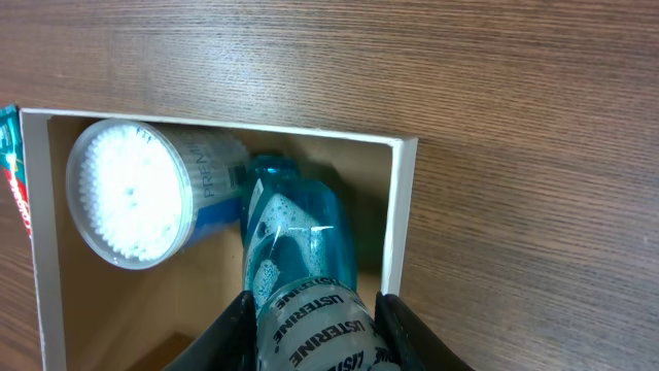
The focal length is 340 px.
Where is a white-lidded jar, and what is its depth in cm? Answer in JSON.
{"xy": [154, 174], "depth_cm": 16.8}
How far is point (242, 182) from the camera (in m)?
0.206
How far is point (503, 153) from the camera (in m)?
0.193
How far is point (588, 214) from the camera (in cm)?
18.4
